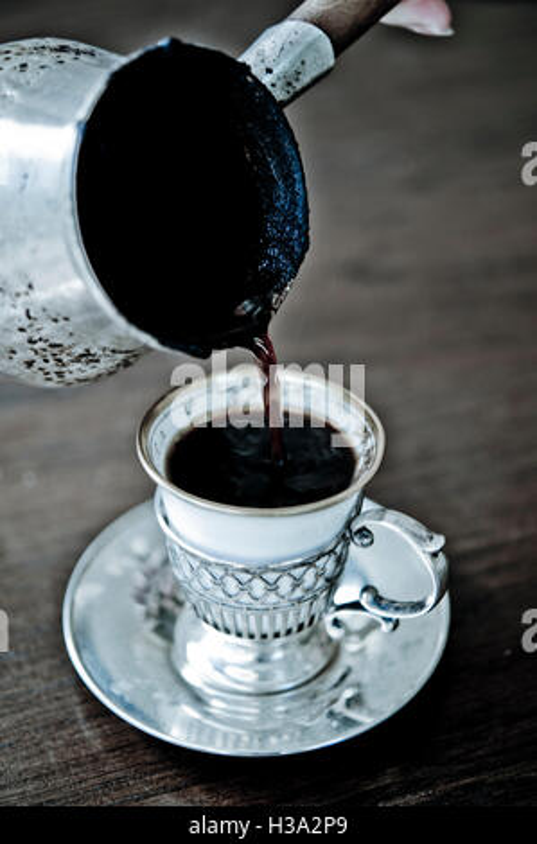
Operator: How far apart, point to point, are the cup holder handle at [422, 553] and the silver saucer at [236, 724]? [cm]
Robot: 6.8 cm
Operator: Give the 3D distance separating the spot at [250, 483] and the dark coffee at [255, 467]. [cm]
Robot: 0.8 cm
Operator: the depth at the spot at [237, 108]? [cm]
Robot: 38.3 cm
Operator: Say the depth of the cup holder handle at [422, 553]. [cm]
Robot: 38.1 cm
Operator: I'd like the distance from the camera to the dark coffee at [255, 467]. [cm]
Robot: 41.9 cm
